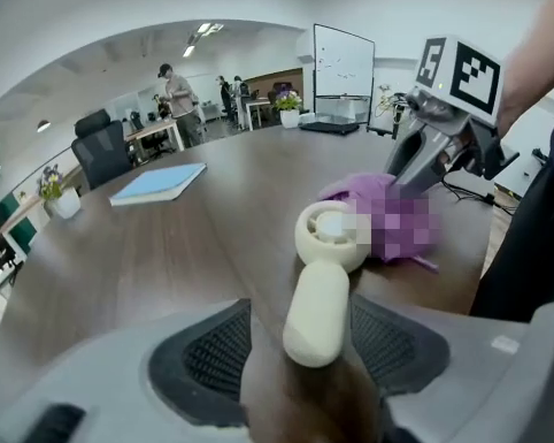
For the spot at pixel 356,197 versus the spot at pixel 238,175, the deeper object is the spot at pixel 238,175.
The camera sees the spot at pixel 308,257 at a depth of 148 mm.
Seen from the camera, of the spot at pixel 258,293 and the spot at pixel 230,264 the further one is the spot at pixel 230,264.
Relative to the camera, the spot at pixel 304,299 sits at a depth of 112 mm.
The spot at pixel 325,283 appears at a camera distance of 122 mm.
